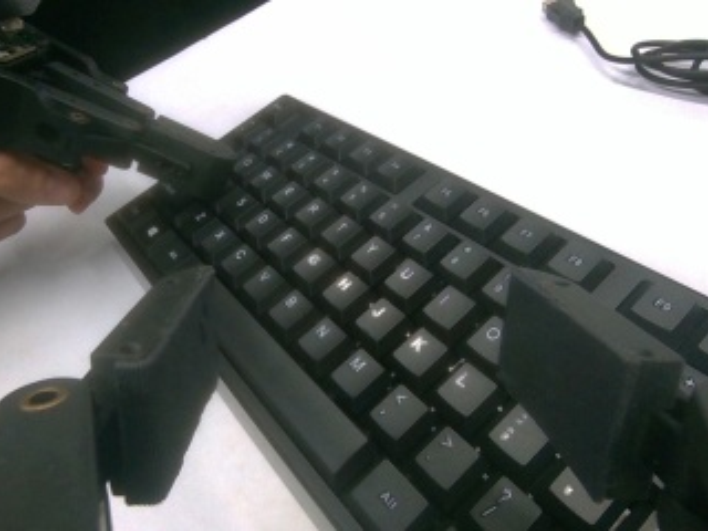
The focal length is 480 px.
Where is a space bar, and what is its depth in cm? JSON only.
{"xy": [315, 423], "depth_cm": 15.1}
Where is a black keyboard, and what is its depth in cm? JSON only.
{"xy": [363, 248], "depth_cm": 18.9}
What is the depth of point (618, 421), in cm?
6.6
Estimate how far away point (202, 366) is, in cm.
8.4
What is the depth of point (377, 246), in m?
0.188
